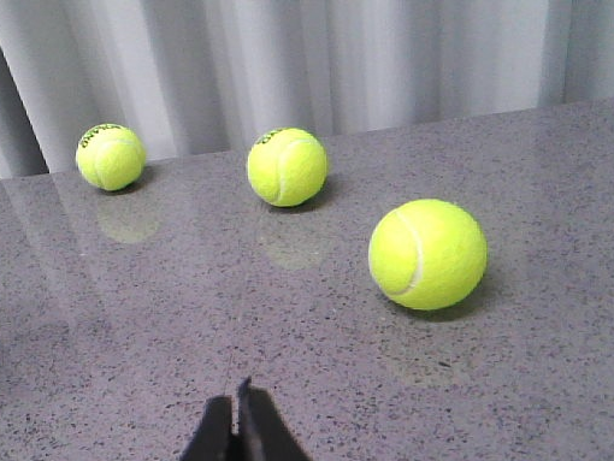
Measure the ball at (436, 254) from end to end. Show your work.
Real span ~ 6.6 cm
Endpoints: (369, 254), (486, 254)
Apparent span = 486 - 369 = 117 px
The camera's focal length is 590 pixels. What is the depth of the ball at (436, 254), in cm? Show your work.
Distance from the camera = focal length * real span / apparent span = 590 * 6.6 / 117 = 33.3 cm
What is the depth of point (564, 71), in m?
0.601
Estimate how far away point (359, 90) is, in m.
0.632
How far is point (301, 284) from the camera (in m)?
0.416
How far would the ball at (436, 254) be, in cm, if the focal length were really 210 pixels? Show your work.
Distance from the camera = focal length * real span / apparent span = 210 * 6.6 / 117 = 11.8 cm
